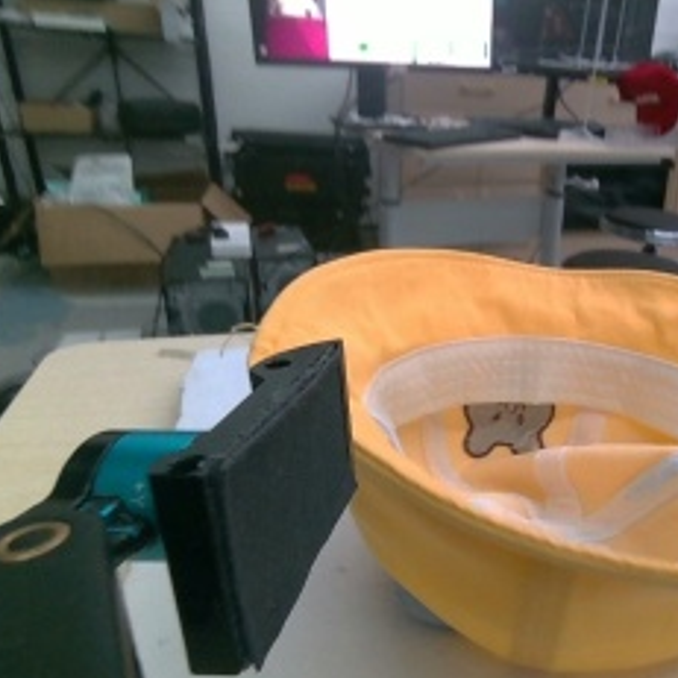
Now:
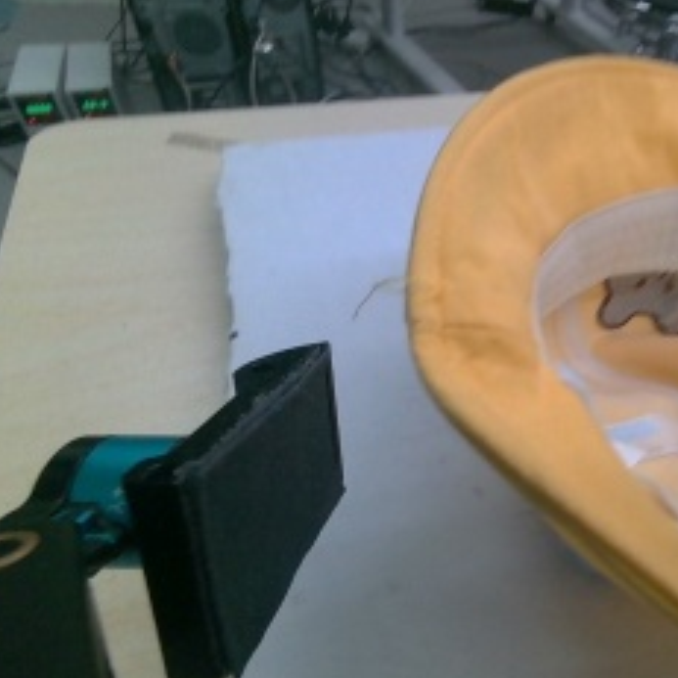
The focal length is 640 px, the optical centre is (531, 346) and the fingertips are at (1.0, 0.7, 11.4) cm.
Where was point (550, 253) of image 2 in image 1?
[395, 364]
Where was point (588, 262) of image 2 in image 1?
[438, 384]
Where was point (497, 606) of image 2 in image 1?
[352, 665]
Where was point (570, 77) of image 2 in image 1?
[421, 258]
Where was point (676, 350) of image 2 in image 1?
[520, 463]
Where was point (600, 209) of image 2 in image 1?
[443, 343]
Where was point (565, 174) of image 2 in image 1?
[411, 315]
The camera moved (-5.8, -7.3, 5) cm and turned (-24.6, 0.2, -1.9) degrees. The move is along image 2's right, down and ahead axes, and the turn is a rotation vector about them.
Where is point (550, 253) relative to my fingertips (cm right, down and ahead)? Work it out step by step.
In image 1: (395, 364)
Lens distortion: small
With the camera's turn undone = (395, 364) rotated by (24.6, -0.2, 1.9) degrees = (385, 69)
Shift in y = 69 − 253 = -184 px
Pixels from centre = 69 − 346 = -277 px
Depth = (focal length × move down − pixels from centre × move ahead) / shift = (640 × (-7.3) − (-277) × 5) / (-184) = (-4672 − (-1385)) / (-184) = -3287 / (-184) = 17.9 cm
Right of the camera = (x − centre x) × depth / focal length = (550 − 531) × 17.9 / 640 = 0.5 cm
Down from the camera = (y − centre y) × depth / focal length = (253 − 346) × 17.9 / 640 = -2.6 cm
From the fingertips = (right, down, depth) − fingertips = (0.5, -2.6, 17.9) − (1.0, 0.7, 11.4) = (-0.5, -3.3, 6.5) cm
Is that point where the fingertips would close? no
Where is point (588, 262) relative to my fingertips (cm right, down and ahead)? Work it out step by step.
In image 1: (438, 384)
Lens distortion: small
With the camera's turn undone = (438, 384) rotated by (24.6, -0.2, 1.9) degrees = (432, 94)
Shift in y = 94 − 262 = -168 px
Pixels from centre = 94 − 346 = -252 px
Depth = (focal length × move down − pixels from centre × move ahead) / shift = (640 × (-7.3) − (-252) × 5) / (-168) = (-4672 − (-1260)) / (-168) = -3412 / (-168) = 20.3 cm
Right of the camera = (x − centre x) × depth / focal length = (588 − 531) × 20.3 / 640 = 1.8 cm
Down from the camera = (y − centre y) × depth / focal length = (262 − 346) × 20.3 / 640 = -2.7 cm
From the fingertips = (right, down, depth) − fingertips = (1.8, -2.7, 20.3) − (1.0, 0.7, 11.4) = (0.8, -3.4, 8.9) cm
Is that point where the fingertips would close? no
